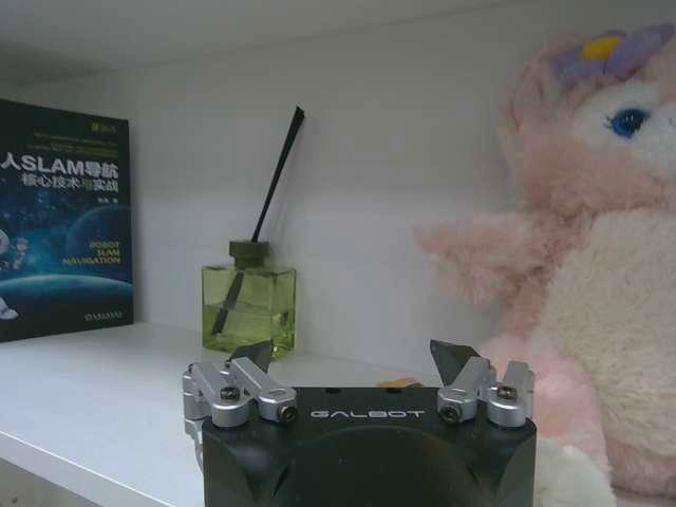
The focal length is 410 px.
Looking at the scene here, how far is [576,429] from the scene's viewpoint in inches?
7.10

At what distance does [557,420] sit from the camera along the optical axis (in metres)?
0.183

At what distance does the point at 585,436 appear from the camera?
7.03 inches

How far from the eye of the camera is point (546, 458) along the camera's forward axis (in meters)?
0.162

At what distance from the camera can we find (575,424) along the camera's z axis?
181 mm
